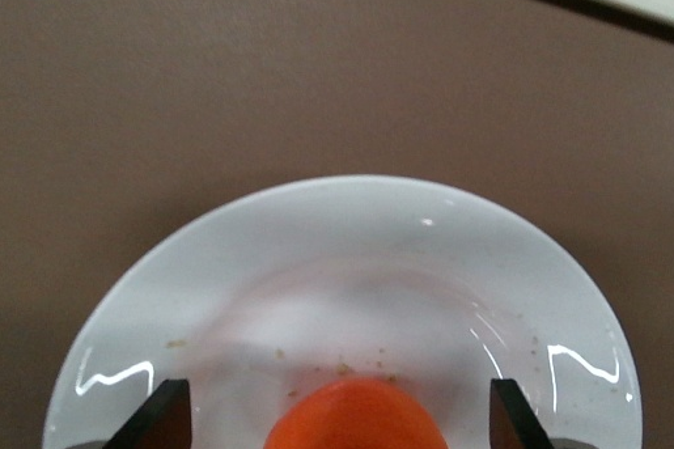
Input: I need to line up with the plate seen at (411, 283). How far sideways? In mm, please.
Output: right by 26 mm
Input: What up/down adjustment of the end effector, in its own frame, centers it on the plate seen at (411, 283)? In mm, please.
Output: up by 23 mm
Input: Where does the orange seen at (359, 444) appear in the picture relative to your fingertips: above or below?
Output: below
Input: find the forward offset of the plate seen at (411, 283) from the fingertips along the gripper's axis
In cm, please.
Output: 4.6 cm
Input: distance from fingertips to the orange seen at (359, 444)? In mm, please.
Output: 17 mm
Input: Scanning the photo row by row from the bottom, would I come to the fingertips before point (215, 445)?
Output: no
